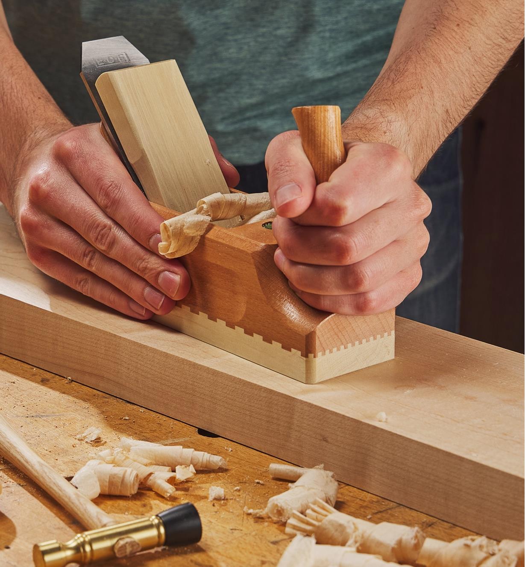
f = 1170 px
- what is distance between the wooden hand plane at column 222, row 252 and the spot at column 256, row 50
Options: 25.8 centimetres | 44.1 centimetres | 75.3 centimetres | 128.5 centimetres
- 25.8 centimetres
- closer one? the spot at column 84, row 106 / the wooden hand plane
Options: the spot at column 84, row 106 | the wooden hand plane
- the wooden hand plane
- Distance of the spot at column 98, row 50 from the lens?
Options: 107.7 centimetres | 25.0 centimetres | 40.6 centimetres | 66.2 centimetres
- 66.2 centimetres
